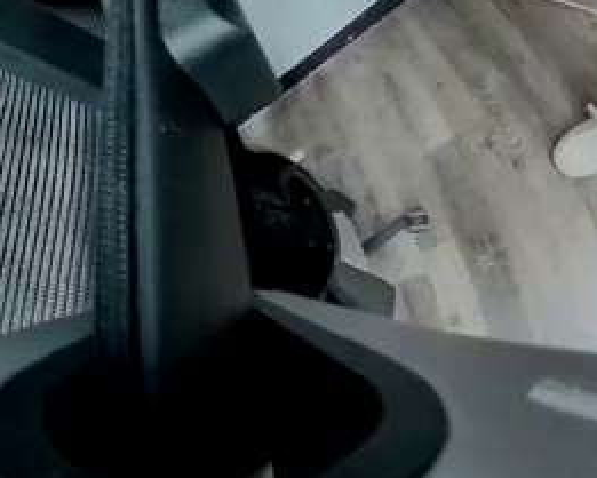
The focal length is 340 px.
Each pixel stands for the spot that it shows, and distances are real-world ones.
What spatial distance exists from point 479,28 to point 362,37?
0.376 m

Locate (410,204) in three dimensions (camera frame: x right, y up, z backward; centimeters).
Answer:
(31.4, 8.7, -100.5)

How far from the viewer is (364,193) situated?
1.082 meters

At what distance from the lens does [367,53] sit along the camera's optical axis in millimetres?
1061

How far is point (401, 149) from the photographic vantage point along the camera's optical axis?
101.9cm

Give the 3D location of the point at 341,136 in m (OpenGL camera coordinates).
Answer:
(0.151, 0.327, -1.127)

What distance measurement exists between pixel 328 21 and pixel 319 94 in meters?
0.272

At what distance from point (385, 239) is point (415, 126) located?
32.9 centimetres

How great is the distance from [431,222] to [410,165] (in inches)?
6.62

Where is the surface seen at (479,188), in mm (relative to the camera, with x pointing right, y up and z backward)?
(469, 108, -903)

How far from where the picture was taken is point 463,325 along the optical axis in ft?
3.027

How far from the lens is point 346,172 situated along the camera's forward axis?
3.668ft

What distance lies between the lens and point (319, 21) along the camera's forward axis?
3.077 feet

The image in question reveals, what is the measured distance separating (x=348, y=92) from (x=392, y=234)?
47.5cm

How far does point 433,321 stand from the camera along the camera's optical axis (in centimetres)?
96.5

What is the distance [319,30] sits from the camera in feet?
3.197

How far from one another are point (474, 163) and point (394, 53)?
1.366 ft

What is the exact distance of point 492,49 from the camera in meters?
0.853
